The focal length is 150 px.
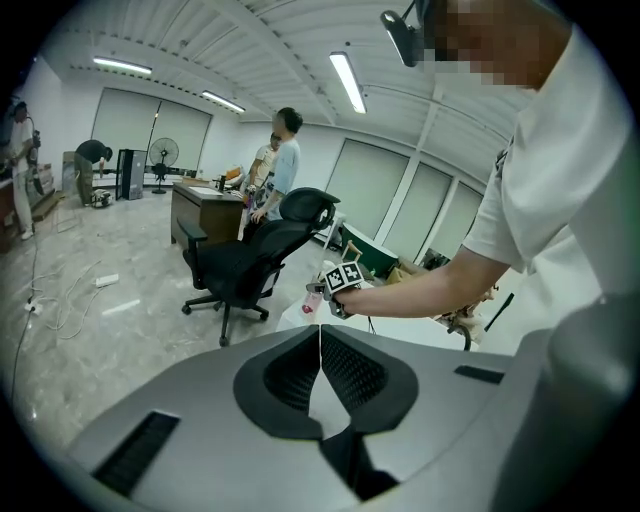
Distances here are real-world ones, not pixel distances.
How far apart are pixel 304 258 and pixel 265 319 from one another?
140.4 centimetres

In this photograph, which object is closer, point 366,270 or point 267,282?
point 267,282

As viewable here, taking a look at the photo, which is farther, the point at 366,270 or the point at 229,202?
the point at 366,270

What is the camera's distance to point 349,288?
1.315 ft

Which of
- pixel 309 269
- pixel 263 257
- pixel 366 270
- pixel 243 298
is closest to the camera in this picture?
pixel 263 257

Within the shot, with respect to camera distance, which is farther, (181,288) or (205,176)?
(205,176)

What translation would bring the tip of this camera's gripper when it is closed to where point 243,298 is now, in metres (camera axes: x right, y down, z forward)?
(-0.422, 0.185, 0.651)

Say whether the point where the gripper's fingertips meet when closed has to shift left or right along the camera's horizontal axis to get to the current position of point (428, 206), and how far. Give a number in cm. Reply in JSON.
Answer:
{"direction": "right", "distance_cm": 225.8}

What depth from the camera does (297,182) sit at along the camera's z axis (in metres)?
3.615

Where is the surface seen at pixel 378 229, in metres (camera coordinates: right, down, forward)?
(1.299, -0.560, 3.162)

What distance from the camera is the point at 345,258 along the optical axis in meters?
1.897

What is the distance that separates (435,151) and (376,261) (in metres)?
2.532

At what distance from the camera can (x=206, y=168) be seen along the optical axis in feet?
12.502

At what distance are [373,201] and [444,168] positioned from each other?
1695 millimetres

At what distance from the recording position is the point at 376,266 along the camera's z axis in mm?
2605

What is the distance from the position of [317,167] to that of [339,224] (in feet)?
5.062

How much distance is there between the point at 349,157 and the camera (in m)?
3.041

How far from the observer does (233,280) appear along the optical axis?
0.666 meters

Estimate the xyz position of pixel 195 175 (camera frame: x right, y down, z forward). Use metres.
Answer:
(-3.886, -2.506, 3.646)

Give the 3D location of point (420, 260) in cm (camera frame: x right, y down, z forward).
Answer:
(216.4, 11.8, 288.3)

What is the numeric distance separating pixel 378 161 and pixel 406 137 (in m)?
0.773

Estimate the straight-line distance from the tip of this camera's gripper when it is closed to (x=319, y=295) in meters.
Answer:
0.416

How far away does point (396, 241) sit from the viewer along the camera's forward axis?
307.2 cm

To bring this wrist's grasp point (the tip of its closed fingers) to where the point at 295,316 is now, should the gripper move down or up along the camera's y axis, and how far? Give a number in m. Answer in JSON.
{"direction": "down", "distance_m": 0.207}

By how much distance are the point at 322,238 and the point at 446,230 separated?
8.844 feet

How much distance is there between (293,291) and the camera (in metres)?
1.637

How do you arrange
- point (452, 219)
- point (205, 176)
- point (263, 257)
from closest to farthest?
point (263, 257) → point (452, 219) → point (205, 176)
